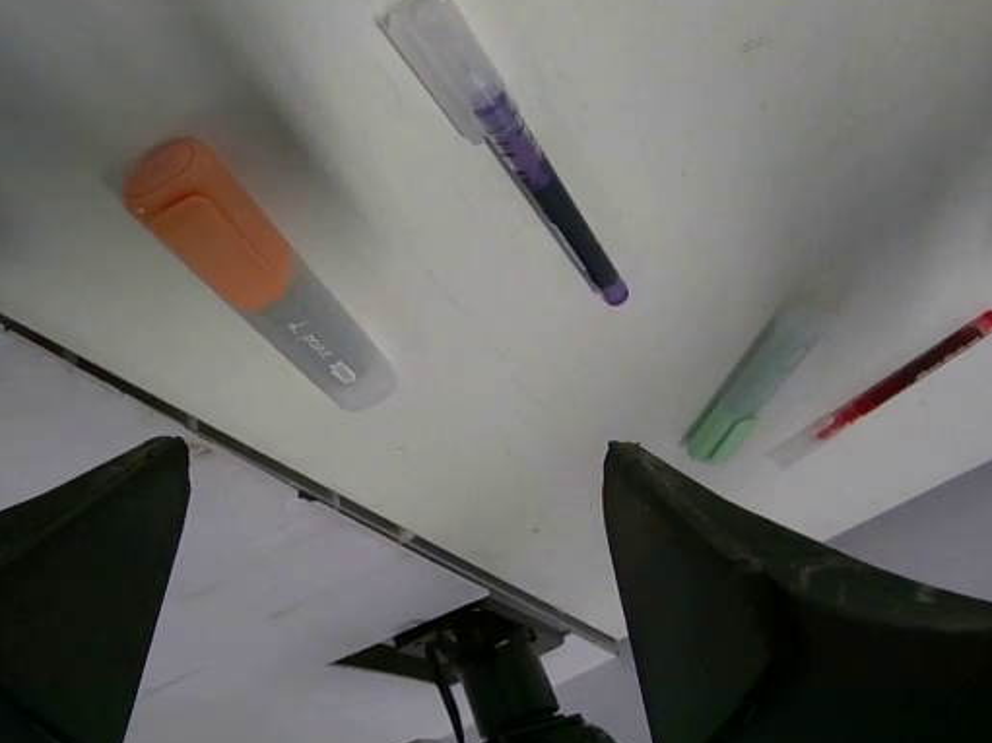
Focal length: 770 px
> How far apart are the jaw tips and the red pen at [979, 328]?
40.6 centimetres
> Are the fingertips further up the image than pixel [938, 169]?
no
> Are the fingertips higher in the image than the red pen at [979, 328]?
no
